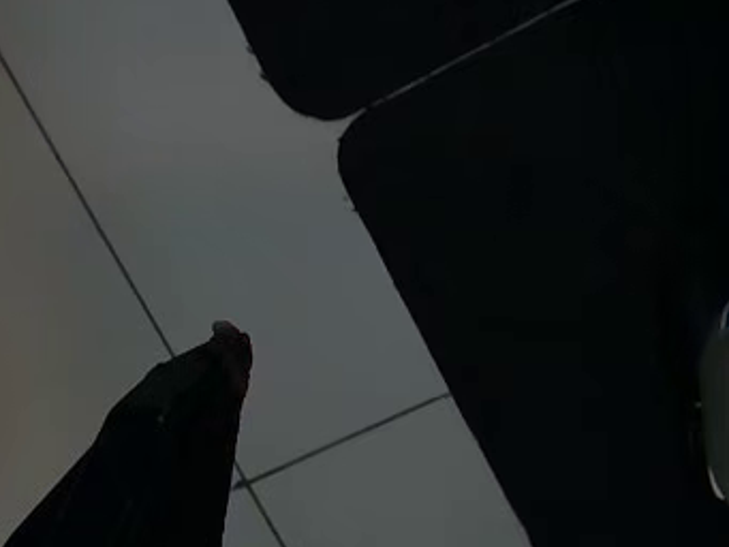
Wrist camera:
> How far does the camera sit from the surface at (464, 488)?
Somewhere near 63.0 cm.
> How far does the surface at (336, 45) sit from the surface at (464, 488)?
Just about 32.9 cm.
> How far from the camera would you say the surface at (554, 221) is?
58.1 cm, roughly.
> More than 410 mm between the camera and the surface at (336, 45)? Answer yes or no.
Yes
